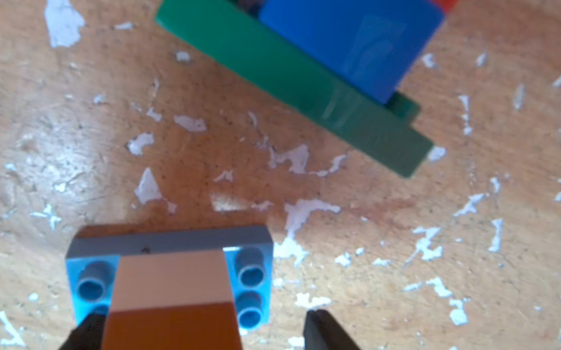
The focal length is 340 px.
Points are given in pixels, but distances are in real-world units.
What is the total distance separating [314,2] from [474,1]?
0.223 feet

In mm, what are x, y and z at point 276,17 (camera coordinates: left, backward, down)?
(1, -60, -27)

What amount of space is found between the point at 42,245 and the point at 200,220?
2.02 inches

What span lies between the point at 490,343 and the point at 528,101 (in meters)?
0.106

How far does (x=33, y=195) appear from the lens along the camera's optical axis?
0.091 meters

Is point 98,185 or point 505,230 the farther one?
point 505,230

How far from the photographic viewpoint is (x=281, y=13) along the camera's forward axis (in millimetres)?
60

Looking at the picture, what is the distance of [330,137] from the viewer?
11.2 cm

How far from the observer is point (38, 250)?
0.099 m

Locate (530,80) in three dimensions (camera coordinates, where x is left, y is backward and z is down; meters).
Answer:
(-0.076, -0.124, -0.029)

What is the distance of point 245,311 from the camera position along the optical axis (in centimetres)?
11.3

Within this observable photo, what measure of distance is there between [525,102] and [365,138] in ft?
0.261

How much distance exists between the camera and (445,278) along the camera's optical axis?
0.507 ft

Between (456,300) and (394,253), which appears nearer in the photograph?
(394,253)

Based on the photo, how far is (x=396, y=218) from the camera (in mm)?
134

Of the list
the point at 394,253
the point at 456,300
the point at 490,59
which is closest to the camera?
the point at 490,59

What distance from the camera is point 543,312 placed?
0.180m

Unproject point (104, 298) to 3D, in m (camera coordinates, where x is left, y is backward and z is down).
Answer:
(0.053, -0.098, 0.035)

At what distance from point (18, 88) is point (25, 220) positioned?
0.130 feet

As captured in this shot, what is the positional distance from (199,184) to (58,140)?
4.4cm

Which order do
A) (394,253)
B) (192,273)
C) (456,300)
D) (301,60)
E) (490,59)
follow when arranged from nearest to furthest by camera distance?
1. (301,60)
2. (192,273)
3. (490,59)
4. (394,253)
5. (456,300)

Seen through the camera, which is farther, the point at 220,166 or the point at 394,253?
the point at 394,253

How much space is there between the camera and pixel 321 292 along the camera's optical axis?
0.140 meters
